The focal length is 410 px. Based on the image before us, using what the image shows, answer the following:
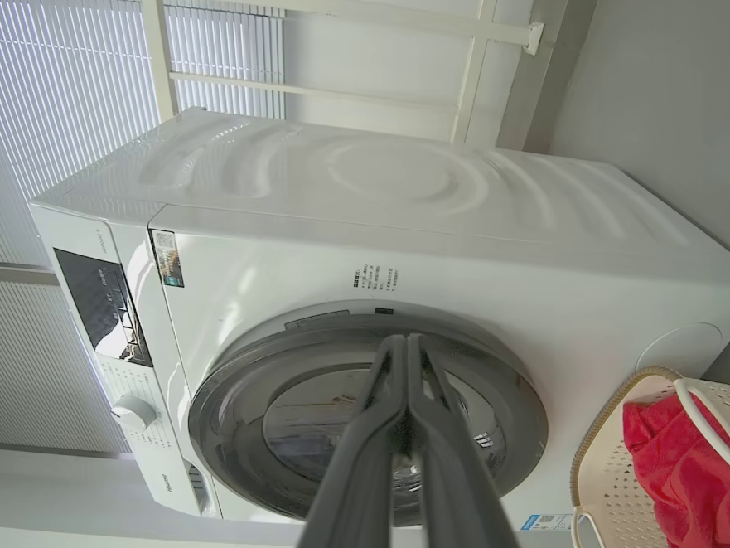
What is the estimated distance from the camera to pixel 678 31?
2.160 feet

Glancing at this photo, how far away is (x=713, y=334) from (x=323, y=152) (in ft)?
1.934

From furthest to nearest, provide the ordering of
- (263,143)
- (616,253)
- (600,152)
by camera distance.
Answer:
(600,152)
(263,143)
(616,253)

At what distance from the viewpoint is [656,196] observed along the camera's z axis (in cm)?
67.0

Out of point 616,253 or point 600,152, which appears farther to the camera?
point 600,152

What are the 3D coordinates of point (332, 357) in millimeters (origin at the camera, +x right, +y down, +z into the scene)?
(-37, 95, 459)

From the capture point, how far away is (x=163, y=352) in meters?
0.508

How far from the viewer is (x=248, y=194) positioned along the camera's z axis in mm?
503

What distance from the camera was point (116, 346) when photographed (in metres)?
0.511

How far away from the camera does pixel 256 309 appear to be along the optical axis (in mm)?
459

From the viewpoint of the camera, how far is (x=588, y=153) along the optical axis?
0.929 metres

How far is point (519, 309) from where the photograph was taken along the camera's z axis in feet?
1.474

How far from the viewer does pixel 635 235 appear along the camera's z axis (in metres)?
0.517

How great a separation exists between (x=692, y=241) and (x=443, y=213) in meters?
0.343

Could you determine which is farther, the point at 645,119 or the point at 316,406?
the point at 645,119

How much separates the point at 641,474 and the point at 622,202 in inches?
15.63

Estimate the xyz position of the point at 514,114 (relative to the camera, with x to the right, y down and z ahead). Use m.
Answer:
(0.421, -0.448, 1.170)

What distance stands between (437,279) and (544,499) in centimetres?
50.0

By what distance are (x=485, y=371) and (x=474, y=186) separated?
0.947 feet

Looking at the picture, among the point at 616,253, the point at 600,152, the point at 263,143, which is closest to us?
the point at 616,253

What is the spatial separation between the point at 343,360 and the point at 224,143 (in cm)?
38.7

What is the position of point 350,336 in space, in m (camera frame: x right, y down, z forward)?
(-0.015, 0.066, 0.431)

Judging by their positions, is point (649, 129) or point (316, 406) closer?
point (316, 406)
